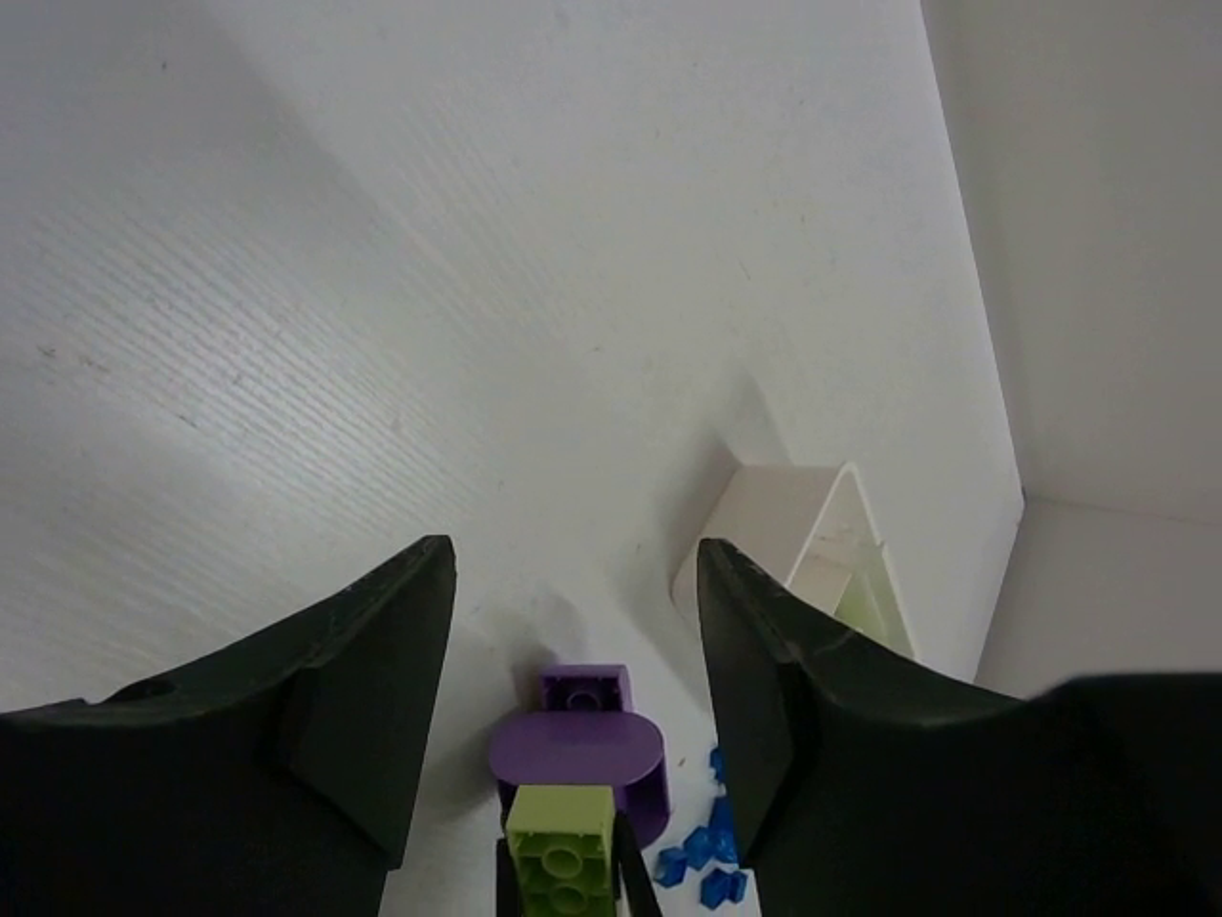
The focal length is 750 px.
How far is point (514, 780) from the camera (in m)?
0.25
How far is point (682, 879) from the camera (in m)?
0.39
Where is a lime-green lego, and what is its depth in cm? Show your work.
Position in the image: (558, 830)
Endpoints: (510, 851), (611, 851)
Apparent span = 611 - 510 = 101 px
Physical span: about 3.1 cm
Distance from the camera = focal length * physical span / apparent span = 750 * 3.1 / 101 = 23.0 cm
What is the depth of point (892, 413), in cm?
54.4
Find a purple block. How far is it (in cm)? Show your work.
Position in the image: (562, 749)
Endpoints: (499, 780), (665, 780)
Apparent span = 665 - 499 = 166 px
Physical span: about 5.8 cm
Distance from the camera = focal length * physical span / apparent span = 750 * 5.8 / 166 = 26.2 cm
